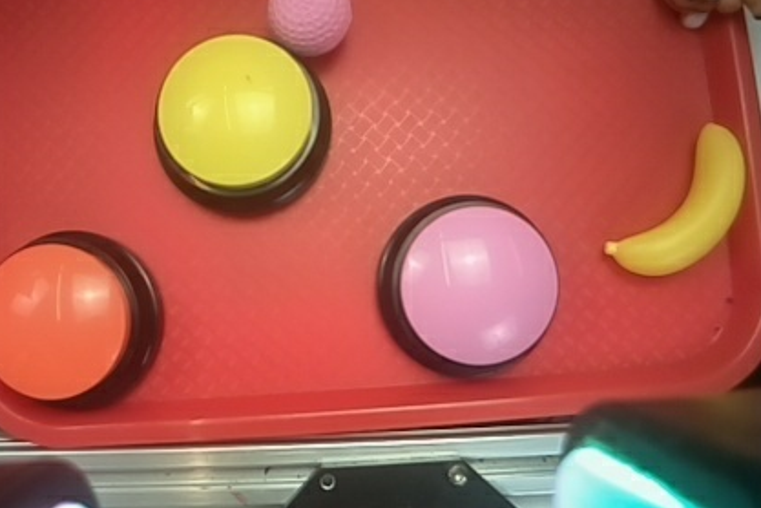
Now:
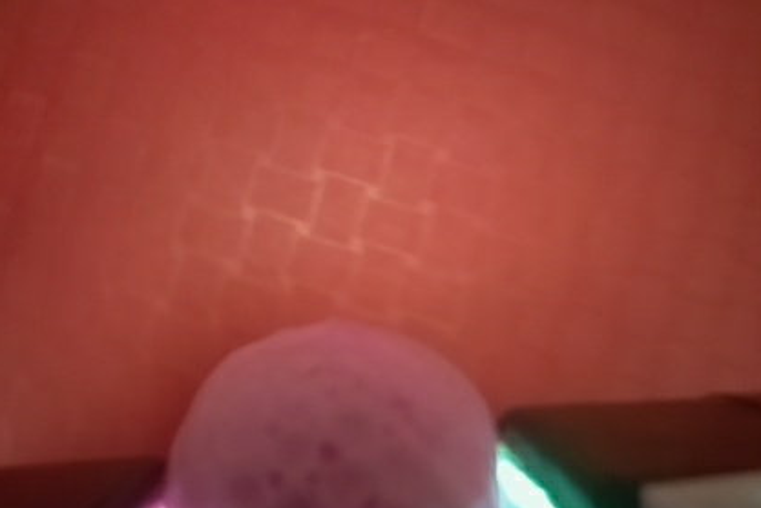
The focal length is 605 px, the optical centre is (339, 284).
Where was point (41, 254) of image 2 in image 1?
out of view
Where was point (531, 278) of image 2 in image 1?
[414, 23]
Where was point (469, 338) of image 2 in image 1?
[388, 31]
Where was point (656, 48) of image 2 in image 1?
out of view
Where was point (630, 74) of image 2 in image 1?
out of view
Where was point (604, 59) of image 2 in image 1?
out of view
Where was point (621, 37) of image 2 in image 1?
out of view
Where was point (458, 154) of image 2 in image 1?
out of view
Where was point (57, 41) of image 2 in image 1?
out of view
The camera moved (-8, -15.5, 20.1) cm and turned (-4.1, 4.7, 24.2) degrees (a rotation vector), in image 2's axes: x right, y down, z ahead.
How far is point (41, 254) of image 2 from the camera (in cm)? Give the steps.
Same point in image 1: out of view, so can't triangulate
Depth ≈ 9.4 cm
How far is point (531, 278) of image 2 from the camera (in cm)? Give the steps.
Same point in image 1: (414, 23)
Lens distortion: small
Corrected for the turn = (414, 23) rotated by (4.1, -4.7, -24.2) degrees = (241, -27)
Parallax in y = -27 - 278 = -305 px
Pixels from centre = -27 - 284 = -311 px
Depth = (focal length · move down - pixels from centre · move ahead) / parallax = (605 · (-15.5) - (-311) · 20.1) / (-305) = (-9377.5 - (-6251.1)) / (-305) = -3126.4 / (-305) = 10.3 cm
